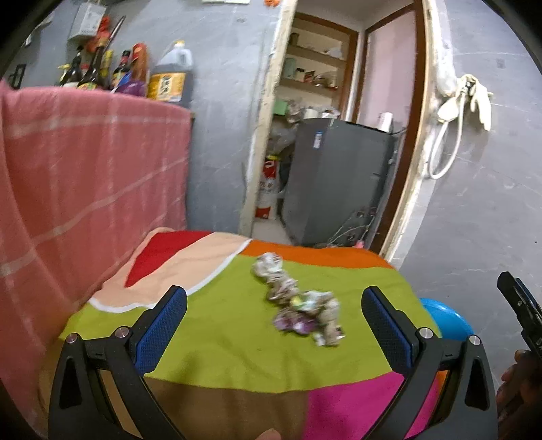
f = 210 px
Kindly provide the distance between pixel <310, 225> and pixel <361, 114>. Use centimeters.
117.4 centimeters

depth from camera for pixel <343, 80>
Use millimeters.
1568 millimeters

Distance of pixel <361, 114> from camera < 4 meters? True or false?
True

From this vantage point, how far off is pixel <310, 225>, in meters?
1.226 meters

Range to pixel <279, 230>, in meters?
1.591 meters

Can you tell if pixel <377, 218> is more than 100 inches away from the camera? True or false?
False

